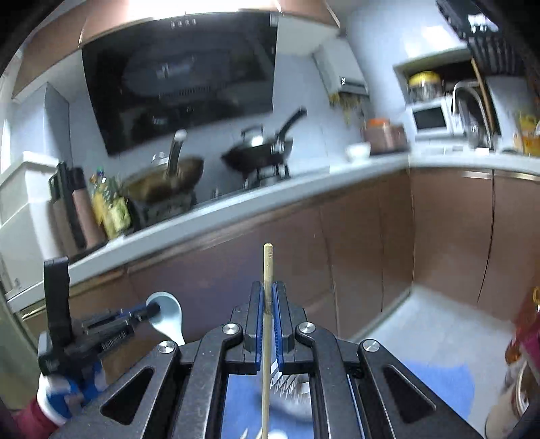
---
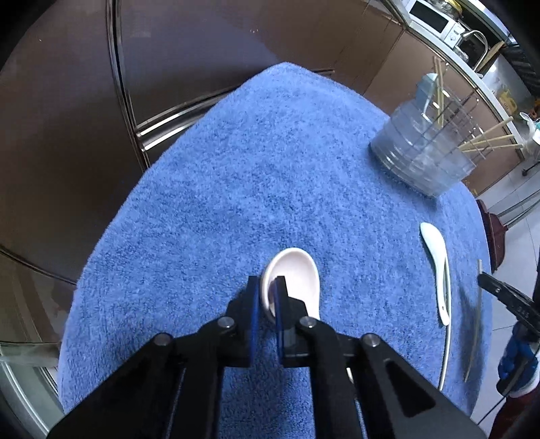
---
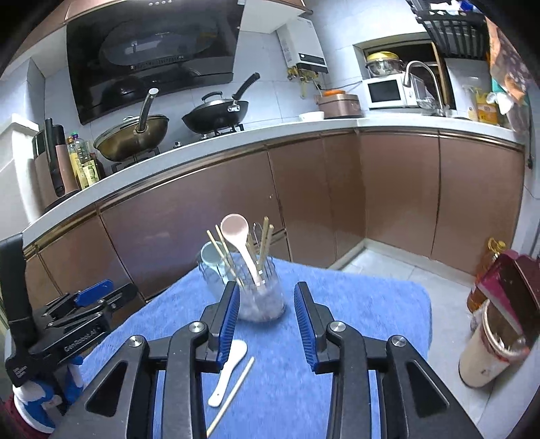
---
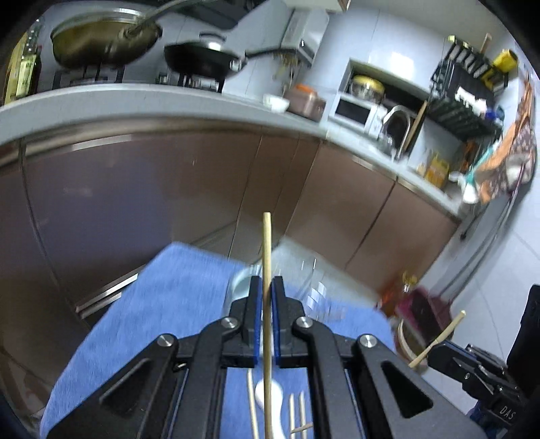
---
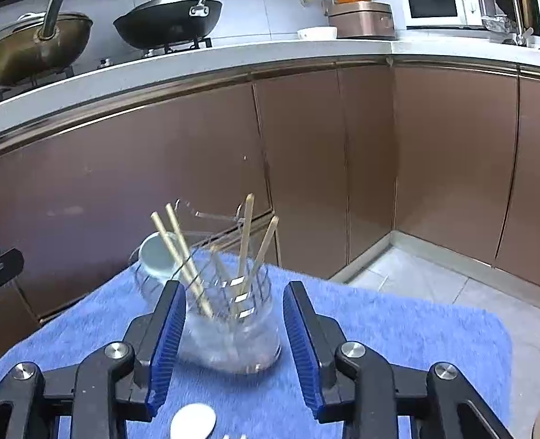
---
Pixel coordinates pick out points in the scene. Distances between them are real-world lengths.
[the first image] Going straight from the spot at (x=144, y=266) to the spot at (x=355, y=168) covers 0.69 meters.
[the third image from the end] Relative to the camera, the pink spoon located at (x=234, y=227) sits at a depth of 0.37 meters.
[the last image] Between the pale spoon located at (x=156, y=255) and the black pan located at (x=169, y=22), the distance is 0.65 meters.
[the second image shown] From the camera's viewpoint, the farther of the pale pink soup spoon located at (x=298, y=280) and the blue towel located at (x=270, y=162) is the blue towel.
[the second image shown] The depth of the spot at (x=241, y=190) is 0.16 meters.
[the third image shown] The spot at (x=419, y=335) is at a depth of 0.24 meters.
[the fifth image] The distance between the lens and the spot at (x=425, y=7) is 1.13 meters.
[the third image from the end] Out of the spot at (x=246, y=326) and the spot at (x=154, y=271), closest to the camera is the spot at (x=246, y=326).
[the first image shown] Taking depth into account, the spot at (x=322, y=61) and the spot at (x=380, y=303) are 1.57 meters apart.
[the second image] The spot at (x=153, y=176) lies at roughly 0.14 meters from the camera.
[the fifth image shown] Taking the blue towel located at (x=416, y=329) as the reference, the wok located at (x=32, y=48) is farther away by 0.11 meters.
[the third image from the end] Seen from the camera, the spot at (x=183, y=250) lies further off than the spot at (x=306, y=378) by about 0.35 meters.
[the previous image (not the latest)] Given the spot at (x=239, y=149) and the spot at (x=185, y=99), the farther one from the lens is the spot at (x=239, y=149).
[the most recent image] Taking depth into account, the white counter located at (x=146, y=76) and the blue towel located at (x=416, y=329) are 0.55 meters apart.
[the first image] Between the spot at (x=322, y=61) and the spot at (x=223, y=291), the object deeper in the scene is the spot at (x=322, y=61).
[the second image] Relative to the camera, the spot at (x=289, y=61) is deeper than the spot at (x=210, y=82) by 0.08 meters.
